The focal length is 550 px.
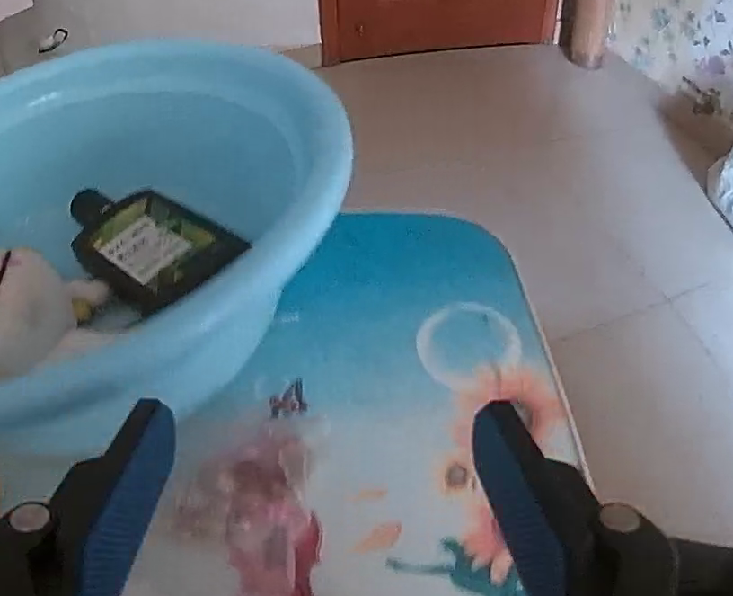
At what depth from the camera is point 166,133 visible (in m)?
0.286

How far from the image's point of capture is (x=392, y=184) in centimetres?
124.2

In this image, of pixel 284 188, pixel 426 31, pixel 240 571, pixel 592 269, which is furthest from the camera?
pixel 426 31

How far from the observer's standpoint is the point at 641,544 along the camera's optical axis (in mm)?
69

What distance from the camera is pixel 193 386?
7.68 inches

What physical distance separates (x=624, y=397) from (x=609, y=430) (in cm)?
7.4

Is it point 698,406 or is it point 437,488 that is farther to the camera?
point 698,406

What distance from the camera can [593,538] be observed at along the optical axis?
74mm

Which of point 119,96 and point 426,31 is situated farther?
point 426,31

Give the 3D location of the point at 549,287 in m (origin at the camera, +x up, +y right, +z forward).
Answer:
(0.018, 0.356, 1.033)

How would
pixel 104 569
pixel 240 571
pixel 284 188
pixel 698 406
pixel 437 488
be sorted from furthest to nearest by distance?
1. pixel 698 406
2. pixel 284 188
3. pixel 437 488
4. pixel 240 571
5. pixel 104 569

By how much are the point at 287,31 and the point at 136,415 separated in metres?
1.665

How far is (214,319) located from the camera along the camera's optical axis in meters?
0.137

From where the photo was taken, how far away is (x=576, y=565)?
0.229 ft

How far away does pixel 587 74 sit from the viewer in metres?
1.669

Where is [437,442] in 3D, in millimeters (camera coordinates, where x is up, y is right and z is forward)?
(-58, 29, 216)

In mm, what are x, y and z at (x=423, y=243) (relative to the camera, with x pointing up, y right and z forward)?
(30, 31, 299)

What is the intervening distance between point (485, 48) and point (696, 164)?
0.847 meters

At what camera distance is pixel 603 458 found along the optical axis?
0.789 meters

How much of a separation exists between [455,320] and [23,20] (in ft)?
5.162

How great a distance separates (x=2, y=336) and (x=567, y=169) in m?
1.325

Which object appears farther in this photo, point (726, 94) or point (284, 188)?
point (726, 94)

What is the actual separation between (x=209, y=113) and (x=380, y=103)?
4.265 ft
